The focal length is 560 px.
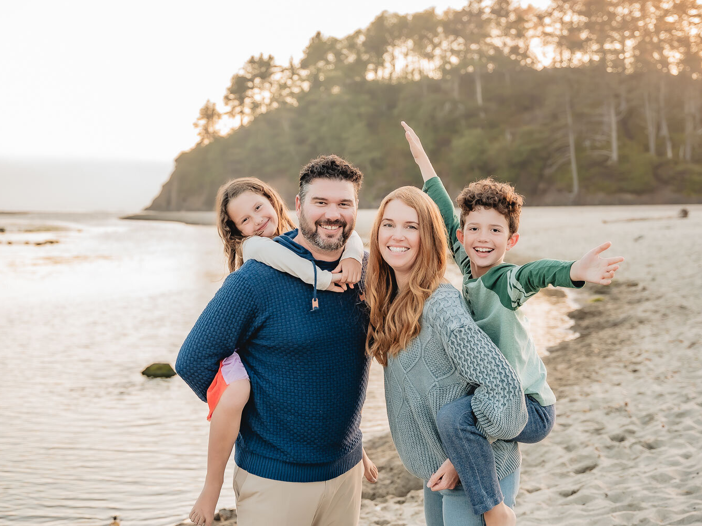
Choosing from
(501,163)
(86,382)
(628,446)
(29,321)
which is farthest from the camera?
(501,163)

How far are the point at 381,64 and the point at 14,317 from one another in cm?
5822

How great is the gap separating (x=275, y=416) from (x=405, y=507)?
268 centimetres

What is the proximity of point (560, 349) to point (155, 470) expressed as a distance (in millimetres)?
5955

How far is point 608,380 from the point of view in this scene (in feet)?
21.2

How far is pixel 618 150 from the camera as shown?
42.4m

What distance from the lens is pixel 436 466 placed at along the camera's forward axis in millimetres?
2071

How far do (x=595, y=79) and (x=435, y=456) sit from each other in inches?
1869

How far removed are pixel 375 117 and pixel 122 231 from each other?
28325 mm

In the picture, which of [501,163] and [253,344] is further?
[501,163]

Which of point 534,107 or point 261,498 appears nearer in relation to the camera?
point 261,498

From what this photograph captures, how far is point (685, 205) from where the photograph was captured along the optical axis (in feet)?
109

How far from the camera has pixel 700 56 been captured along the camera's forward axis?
43161 mm

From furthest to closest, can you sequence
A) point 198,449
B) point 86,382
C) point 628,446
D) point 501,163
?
point 501,163 > point 86,382 > point 198,449 > point 628,446

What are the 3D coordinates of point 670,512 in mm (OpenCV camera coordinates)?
(2049, 1599, 3554)

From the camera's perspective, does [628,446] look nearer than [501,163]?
Yes

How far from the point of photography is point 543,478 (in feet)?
14.6

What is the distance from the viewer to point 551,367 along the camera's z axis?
7.54 m

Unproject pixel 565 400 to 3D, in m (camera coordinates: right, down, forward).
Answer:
(2.33, 1.50, 6.03)

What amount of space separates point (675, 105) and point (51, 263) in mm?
46611

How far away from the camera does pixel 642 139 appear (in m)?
44.2

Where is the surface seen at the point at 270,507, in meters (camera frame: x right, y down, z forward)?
(-0.31, 0.93, 2.14)

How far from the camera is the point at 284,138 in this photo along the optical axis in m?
65.4
